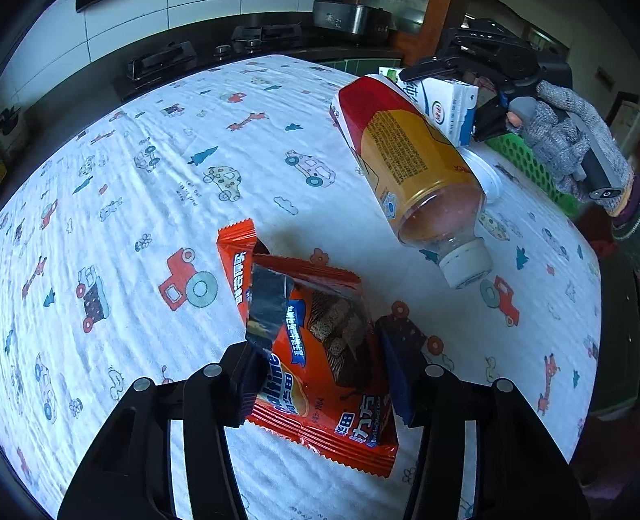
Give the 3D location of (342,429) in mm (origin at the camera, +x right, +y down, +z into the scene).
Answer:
(9, 66, 81)

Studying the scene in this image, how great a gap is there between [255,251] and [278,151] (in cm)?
13.7

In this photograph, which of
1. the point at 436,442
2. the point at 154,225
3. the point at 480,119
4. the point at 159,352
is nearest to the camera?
the point at 436,442

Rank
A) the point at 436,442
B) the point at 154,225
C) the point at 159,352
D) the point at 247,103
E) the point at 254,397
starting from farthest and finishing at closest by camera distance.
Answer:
the point at 247,103 → the point at 154,225 → the point at 159,352 → the point at 254,397 → the point at 436,442

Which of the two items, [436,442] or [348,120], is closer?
[436,442]

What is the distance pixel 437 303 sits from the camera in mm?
144

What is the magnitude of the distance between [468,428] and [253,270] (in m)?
0.146

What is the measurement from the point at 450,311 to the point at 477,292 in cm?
3.1

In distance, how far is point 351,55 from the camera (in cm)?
65.3

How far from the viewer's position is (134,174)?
0.597 feet

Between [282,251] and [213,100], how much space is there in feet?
0.892

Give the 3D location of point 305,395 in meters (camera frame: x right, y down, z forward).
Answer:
(-0.006, 0.051, 0.084)

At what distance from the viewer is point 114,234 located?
0.146m

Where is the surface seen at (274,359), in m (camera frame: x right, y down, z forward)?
(-0.017, 0.037, 0.088)

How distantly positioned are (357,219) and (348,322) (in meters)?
0.096

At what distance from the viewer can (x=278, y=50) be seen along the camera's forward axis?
53.0cm

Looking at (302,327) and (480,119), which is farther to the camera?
(480,119)

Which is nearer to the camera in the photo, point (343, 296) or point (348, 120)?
point (343, 296)

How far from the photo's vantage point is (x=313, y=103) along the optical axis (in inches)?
10.79

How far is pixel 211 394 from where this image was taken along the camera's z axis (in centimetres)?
6.3

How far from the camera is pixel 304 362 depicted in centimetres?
8.5

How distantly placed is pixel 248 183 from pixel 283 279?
119mm

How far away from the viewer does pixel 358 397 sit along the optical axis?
8.4cm
